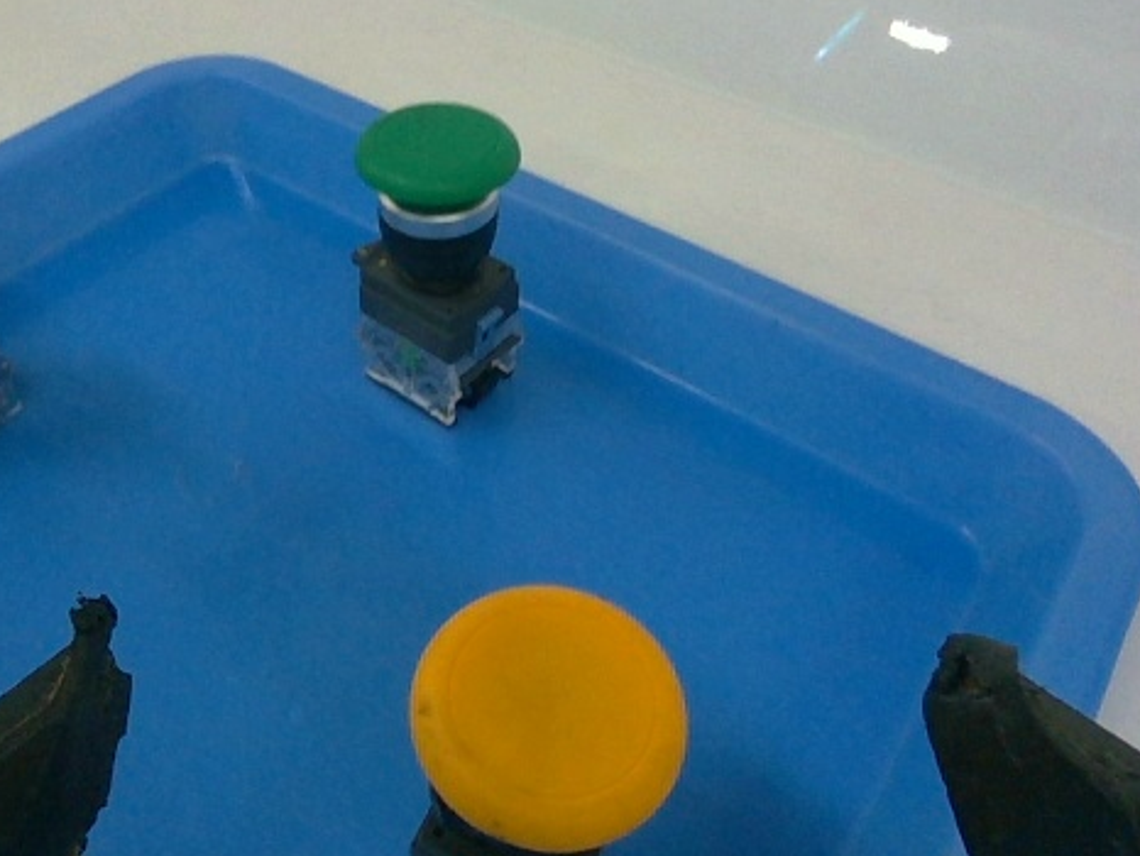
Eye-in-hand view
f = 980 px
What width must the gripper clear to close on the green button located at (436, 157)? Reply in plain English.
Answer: Edge to edge, the green button located at (436, 157) spans 3.8 cm.
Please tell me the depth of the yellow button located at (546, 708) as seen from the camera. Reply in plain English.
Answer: The distance between the camera and the yellow button located at (546, 708) comes out to 13.2 cm.
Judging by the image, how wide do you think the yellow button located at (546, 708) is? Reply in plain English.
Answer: The estimated width of the yellow button located at (546, 708) is 3.8 cm.
